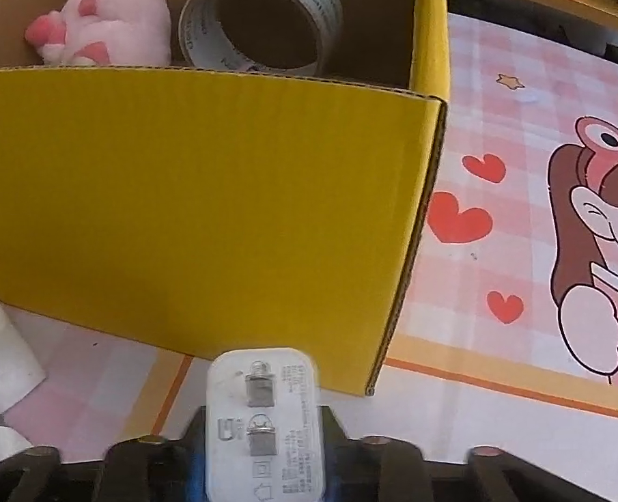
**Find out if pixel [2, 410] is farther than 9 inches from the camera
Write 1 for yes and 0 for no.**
0

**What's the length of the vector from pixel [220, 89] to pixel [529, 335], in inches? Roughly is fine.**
My estimate is 6 inches.

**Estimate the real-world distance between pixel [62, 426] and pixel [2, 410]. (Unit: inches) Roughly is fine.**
I'd say 1 inch.

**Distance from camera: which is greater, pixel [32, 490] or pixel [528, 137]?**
The more distant is pixel [528, 137].

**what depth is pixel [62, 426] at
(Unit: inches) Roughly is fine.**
Pixel [62, 426] sits about 6 inches away.

